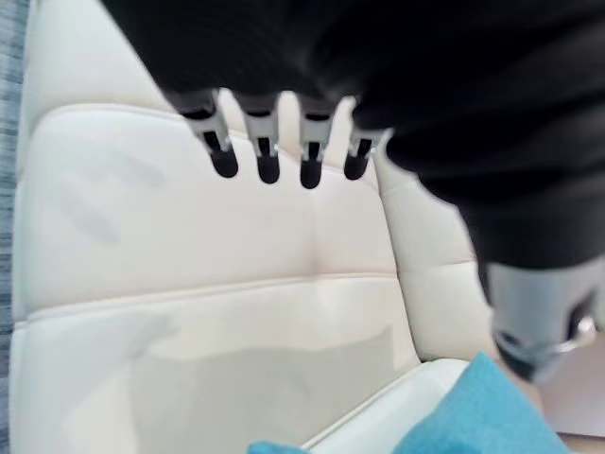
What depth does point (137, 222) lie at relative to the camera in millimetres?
248

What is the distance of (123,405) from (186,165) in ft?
0.70

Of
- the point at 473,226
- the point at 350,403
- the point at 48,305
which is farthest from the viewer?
the point at 350,403

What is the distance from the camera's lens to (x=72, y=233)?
0.733 feet

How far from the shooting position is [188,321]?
25.3cm

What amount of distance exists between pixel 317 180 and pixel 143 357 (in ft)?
0.63

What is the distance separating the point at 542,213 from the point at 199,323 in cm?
26.1

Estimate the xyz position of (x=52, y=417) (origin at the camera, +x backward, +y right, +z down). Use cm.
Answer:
(-18.9, -17.3, 12.1)

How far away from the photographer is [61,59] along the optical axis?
26.0cm

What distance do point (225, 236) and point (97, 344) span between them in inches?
5.44

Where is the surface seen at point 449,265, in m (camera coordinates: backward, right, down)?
(-0.568, 0.276, 0.058)

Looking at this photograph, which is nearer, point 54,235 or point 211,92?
point 211,92

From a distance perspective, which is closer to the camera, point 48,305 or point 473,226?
point 473,226

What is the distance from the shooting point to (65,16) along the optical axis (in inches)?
10.66

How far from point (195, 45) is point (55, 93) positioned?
0.29 meters

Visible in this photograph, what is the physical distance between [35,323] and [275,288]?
20.3 centimetres

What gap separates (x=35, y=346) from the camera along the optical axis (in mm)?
199

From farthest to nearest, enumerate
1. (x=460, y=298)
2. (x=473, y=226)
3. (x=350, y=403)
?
1. (x=460, y=298)
2. (x=350, y=403)
3. (x=473, y=226)

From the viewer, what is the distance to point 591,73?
4.7cm

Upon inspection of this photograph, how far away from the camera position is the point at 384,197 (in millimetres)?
637

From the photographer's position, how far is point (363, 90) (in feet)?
0.21

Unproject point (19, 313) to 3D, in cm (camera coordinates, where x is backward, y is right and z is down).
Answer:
(-20.5, -21.0, 5.6)

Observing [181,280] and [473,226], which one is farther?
[181,280]
